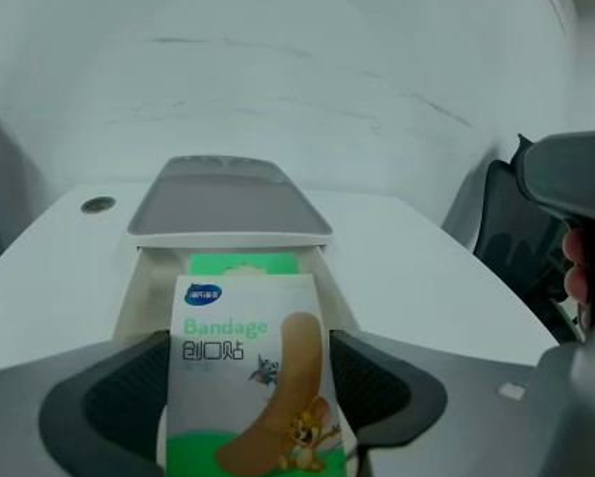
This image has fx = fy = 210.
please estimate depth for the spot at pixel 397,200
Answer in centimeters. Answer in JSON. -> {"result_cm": 64.5}
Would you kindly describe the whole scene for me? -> A gripper with dark jaws is around a bandage box decorated with a cartoon cat and mouse, above a white table. Behind the box is a pale container with a grey top, set against a scuffed white wall. Part of a dark chair and someone's fingers can be seen on the right.
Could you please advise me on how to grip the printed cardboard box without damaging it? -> Hold it by its two opposite sides with light, even pressure so the thin cardboard isn't crushed.
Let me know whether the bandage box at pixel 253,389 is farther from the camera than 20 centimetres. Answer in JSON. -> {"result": false}
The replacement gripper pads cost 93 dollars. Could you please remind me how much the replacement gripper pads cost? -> The replacement gripper pads cost 93 dollars.
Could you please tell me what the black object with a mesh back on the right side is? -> It looks like a black mesh office chair.
